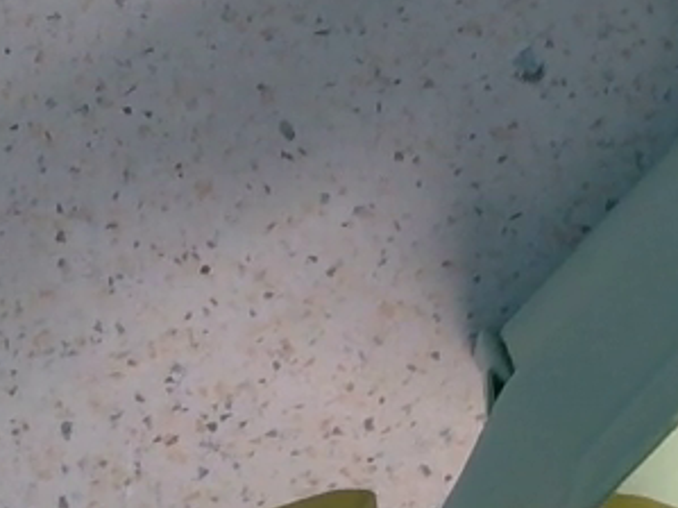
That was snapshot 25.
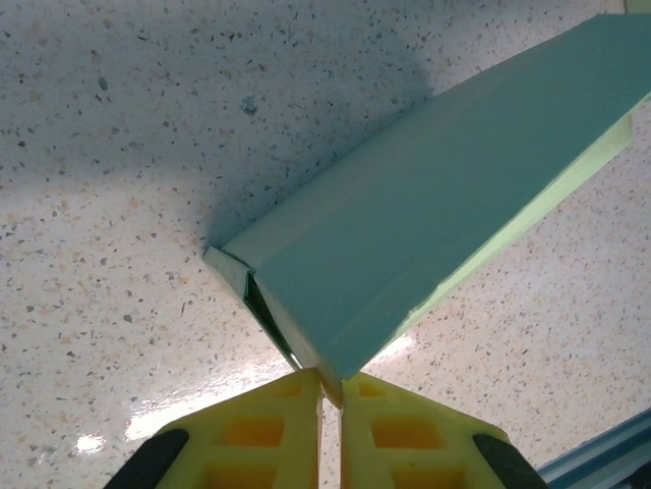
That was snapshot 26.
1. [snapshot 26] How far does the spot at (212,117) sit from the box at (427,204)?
Roughly 125 millimetres.
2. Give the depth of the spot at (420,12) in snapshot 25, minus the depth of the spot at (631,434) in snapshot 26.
-112 millimetres.
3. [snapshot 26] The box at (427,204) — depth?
Roughly 108 millimetres.
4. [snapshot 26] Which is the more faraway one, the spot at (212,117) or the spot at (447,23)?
The spot at (447,23).
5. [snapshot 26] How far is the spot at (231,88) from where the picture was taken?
Roughly 190 millimetres.
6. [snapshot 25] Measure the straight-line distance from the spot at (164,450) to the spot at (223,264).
Roughly 50 millimetres.
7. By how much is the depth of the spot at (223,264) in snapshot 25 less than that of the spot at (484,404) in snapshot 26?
39 millimetres.
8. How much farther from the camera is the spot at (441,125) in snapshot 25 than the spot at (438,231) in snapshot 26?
122 millimetres.
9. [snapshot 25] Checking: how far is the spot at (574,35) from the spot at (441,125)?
Roughly 41 millimetres.
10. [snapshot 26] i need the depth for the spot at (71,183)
Roughly 170 millimetres.
